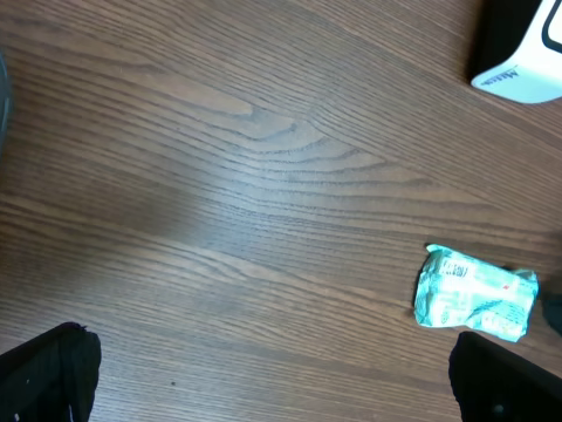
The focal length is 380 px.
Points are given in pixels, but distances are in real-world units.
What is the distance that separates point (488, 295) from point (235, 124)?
0.957ft

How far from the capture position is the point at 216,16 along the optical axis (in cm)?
29.0

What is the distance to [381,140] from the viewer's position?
1.133ft

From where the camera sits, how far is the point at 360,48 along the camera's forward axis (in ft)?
1.079

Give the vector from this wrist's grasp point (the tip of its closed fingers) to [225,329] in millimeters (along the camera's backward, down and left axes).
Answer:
(-227, 67, 44)

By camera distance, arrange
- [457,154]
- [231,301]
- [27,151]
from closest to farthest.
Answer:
[27,151]
[231,301]
[457,154]

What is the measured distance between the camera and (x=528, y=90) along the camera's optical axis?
353 mm

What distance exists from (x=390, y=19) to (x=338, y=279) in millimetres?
235

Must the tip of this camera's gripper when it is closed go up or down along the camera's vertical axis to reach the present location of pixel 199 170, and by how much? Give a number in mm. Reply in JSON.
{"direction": "up", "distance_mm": 66}

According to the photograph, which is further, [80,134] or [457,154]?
[457,154]

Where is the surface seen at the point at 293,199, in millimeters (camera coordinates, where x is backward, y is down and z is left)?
(-327, -9, -10)

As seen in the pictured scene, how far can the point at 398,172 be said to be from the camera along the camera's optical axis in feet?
1.165

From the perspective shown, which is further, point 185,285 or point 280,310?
point 280,310

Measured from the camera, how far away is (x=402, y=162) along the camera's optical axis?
355 mm

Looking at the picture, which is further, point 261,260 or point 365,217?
point 365,217

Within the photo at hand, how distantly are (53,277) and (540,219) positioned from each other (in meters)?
0.473

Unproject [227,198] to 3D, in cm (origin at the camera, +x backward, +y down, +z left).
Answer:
(-30.9, -1.0, 4.4)

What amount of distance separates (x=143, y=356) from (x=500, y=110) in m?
0.403

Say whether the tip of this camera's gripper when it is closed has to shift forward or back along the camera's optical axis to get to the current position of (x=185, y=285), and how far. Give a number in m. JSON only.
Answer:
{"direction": "forward", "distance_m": 0.212}

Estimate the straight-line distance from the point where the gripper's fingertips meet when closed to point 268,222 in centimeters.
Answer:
22.9

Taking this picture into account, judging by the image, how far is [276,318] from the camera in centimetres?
33.5

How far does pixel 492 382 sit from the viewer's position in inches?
3.17

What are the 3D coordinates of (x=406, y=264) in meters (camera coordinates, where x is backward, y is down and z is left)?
(-0.370, 0.051, -0.121)

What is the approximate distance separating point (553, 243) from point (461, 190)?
0.470 feet

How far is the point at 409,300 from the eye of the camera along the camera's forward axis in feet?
1.234

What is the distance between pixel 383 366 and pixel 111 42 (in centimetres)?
37.0

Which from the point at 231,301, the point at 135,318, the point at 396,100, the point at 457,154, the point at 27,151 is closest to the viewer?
the point at 27,151
